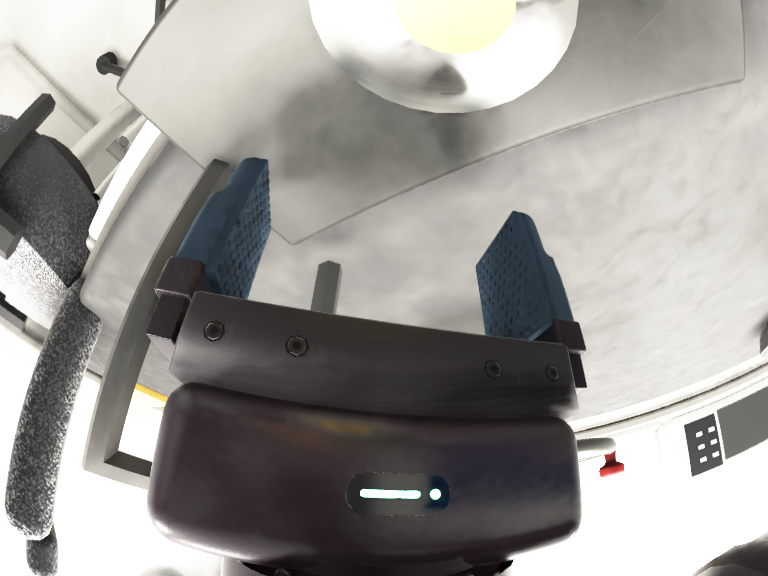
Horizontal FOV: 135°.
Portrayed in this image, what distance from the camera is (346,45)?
0.066 meters

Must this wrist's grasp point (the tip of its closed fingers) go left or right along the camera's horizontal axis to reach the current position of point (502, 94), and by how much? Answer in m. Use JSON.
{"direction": "right", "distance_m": 0.032}

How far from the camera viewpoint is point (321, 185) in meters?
0.149

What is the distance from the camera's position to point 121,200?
0.241 meters

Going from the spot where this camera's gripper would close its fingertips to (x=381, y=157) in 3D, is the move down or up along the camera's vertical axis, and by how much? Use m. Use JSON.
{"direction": "up", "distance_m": 0.029}

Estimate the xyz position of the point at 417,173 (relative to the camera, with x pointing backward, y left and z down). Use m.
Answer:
(-0.141, -0.015, -0.052)

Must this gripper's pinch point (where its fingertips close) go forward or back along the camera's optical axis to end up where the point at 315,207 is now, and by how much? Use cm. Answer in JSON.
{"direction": "forward", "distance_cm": 3.2}

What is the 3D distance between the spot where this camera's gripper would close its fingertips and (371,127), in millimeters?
39

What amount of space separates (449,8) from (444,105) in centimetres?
3.1

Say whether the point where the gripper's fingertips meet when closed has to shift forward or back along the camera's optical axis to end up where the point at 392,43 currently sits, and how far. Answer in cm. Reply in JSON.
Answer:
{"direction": "back", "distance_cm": 6.4}

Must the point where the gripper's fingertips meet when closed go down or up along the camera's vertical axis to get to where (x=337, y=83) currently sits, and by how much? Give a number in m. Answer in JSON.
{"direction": "up", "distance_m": 0.050}

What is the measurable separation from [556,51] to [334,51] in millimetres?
60

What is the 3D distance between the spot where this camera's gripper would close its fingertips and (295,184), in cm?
5.3

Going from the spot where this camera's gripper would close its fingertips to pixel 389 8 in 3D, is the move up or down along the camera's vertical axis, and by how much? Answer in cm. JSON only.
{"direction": "up", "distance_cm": 3.7}

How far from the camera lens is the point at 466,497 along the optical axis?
0.167 ft

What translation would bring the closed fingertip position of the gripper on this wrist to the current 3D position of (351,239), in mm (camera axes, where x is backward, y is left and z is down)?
(-87, 23, -4)

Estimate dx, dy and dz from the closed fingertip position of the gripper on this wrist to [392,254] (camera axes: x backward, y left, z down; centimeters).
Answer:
(-9.7, -0.5, 0.5)

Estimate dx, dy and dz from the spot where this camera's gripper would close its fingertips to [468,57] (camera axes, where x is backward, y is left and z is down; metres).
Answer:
(0.062, -0.020, -0.030)

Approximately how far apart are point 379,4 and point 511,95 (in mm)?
44

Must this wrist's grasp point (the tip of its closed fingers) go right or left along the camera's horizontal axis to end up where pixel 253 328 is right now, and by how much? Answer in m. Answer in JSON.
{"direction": "left", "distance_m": 0.028}
